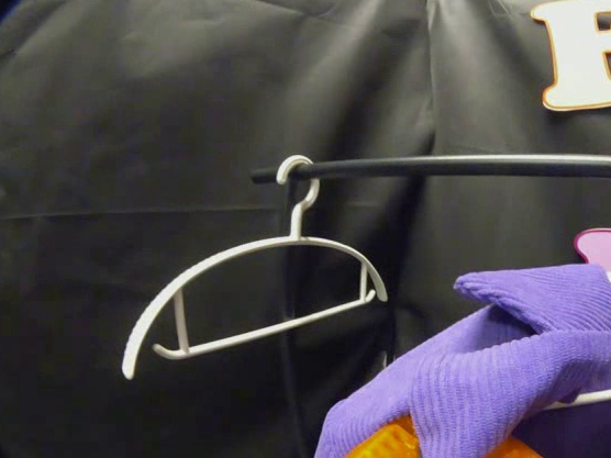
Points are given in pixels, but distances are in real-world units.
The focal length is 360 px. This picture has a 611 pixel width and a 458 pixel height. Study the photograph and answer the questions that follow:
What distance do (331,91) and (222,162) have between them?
236 mm

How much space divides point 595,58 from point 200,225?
0.74 metres

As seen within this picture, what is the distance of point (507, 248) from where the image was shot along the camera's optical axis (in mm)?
540

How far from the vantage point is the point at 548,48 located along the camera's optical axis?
49.8cm

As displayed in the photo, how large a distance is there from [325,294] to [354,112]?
13.77 inches

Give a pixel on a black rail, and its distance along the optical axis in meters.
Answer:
[508,166], 0.209 meters

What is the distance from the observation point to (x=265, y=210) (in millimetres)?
490

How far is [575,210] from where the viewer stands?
1.493ft

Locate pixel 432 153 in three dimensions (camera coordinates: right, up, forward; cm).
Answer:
(25.1, 18.1, 67.3)

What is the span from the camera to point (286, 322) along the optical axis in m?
0.35

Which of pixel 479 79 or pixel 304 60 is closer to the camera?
pixel 304 60

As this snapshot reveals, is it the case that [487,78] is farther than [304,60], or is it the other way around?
[487,78]

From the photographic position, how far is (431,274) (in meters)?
0.64

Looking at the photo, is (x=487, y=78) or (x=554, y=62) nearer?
(x=554, y=62)

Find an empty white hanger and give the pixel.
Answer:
(250, 294)

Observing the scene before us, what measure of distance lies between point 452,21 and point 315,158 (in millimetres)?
597

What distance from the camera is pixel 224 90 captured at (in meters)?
0.47

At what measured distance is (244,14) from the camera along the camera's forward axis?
18.76 inches

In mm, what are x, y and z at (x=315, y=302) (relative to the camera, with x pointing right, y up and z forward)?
(13, -129, 545)
